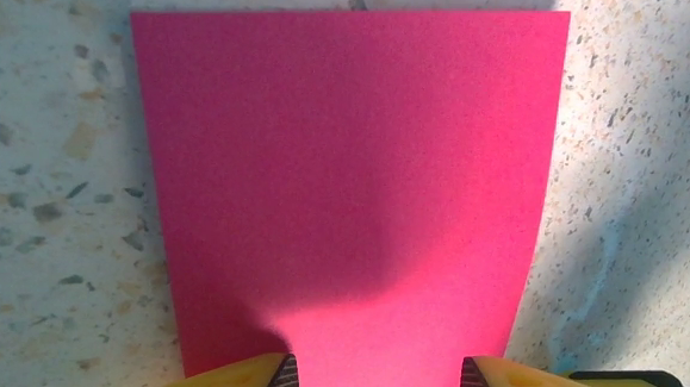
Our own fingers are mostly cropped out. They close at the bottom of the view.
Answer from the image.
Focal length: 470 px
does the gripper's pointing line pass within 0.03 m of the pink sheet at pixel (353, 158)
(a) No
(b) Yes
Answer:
a
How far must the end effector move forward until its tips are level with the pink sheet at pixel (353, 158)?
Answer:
0.016 m
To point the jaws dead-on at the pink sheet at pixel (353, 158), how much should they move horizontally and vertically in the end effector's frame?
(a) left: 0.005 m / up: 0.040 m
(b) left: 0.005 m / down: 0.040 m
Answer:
a
